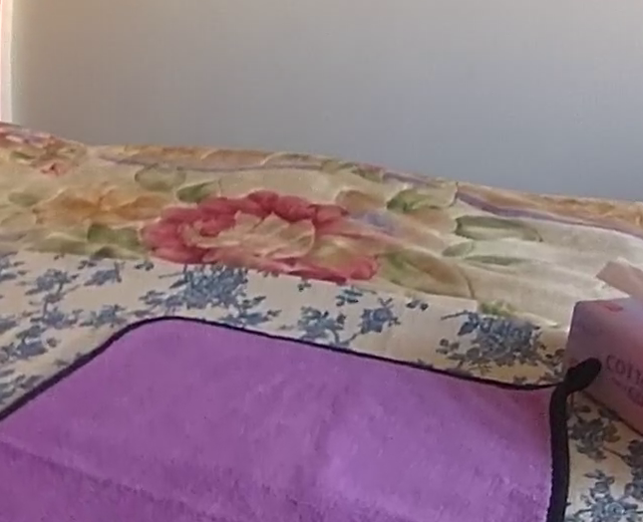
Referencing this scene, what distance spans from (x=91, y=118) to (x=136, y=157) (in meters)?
1.01

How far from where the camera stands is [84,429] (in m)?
0.35

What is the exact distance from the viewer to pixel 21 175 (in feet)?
2.90

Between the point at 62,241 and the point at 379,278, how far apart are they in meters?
0.30

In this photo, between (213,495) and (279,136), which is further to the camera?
(279,136)

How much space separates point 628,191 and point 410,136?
50.5 cm

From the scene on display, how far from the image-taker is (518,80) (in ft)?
5.10

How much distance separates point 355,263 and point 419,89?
3.401 feet

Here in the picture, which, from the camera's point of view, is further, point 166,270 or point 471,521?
point 166,270

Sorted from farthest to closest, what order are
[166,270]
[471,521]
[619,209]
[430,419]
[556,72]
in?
[556,72] → [619,209] → [166,270] → [430,419] → [471,521]

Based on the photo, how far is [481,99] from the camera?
1592 mm

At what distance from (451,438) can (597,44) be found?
1350mm

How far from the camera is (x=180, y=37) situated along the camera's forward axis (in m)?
1.76

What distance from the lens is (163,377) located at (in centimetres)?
40.9

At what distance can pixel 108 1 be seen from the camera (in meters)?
1.79

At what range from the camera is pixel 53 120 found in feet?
6.37

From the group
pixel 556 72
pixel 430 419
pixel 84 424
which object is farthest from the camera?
pixel 556 72

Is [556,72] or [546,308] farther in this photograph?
[556,72]

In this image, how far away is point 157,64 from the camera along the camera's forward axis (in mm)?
1801

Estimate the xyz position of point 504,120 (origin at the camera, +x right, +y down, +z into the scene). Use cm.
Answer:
(39.8, -32.0, 158.9)

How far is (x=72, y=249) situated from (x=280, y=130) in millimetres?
1167

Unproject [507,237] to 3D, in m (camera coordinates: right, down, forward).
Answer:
(0.201, -0.028, 0.786)

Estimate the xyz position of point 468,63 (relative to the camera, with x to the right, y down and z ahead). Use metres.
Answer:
(0.314, -0.445, 1.579)
